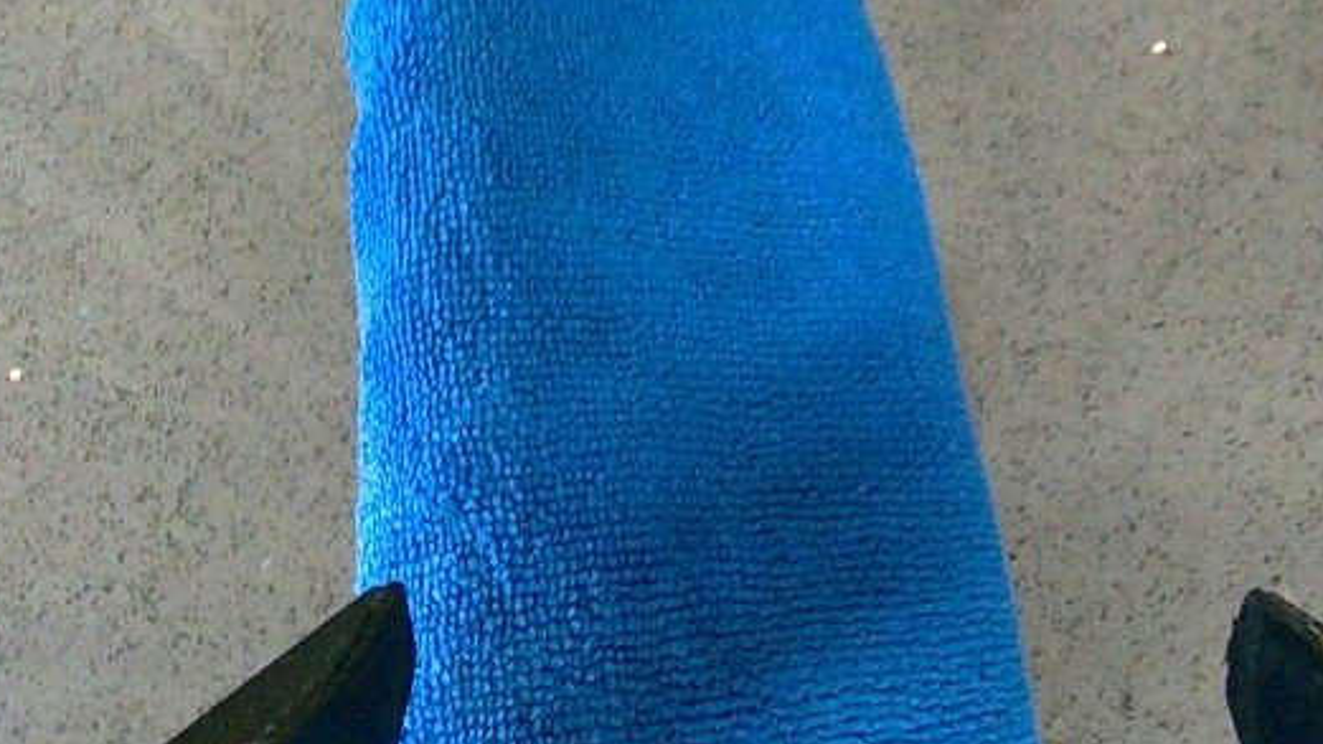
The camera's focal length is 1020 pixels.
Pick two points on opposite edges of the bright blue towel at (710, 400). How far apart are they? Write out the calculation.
True span ≈ 10.2 cm
Edge pixels: (361, 406), (960, 397)
Span in the image = √((960 − 361)² + (406 − 397)²) = 599 px
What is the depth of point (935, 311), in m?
0.190
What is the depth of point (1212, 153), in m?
0.319
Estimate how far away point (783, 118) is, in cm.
18.7
